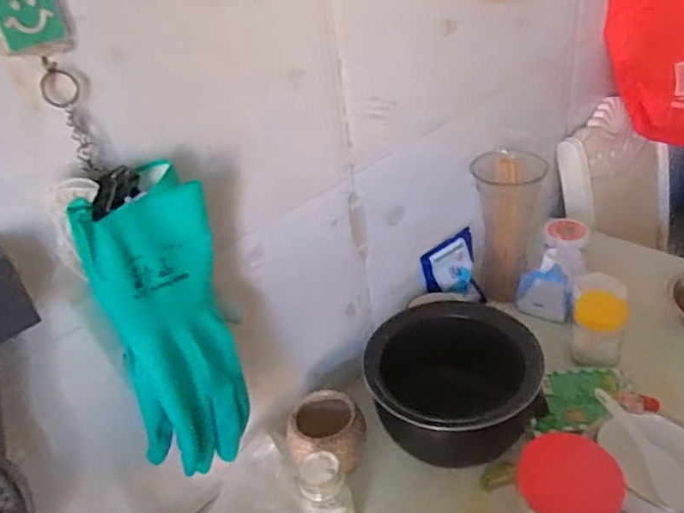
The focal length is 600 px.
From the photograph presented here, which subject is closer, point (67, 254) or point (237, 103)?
point (67, 254)

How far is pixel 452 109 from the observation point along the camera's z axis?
0.874 metres

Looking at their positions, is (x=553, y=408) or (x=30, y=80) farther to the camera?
(x=553, y=408)

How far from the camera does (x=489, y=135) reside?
0.966 metres

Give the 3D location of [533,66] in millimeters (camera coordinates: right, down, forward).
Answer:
(320, -318, 986)

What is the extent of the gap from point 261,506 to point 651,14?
109.7cm

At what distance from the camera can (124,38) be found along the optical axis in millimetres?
509

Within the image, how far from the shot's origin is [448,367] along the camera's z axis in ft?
2.727

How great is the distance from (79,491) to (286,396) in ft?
0.908

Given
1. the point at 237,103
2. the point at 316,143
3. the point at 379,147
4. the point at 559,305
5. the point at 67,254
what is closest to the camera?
the point at 67,254

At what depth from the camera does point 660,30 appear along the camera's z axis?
1.125 metres

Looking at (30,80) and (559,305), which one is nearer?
(30,80)

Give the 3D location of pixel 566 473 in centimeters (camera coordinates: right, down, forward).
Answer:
(21.8, 21.0, 56.8)

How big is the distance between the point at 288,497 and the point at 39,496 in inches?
10.79

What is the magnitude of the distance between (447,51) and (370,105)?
0.521ft

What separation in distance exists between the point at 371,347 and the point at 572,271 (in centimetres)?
39.6

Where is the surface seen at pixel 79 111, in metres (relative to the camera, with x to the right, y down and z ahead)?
(-0.217, -0.119, 0.501)

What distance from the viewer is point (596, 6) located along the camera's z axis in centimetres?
107.7

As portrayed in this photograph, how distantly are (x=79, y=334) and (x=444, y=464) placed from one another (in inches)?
18.75

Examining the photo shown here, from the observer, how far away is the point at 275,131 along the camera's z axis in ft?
2.154

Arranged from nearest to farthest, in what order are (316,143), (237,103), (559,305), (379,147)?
(237,103) → (316,143) → (379,147) → (559,305)

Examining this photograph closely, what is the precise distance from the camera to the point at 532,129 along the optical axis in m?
1.060

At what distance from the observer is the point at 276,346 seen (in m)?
0.776
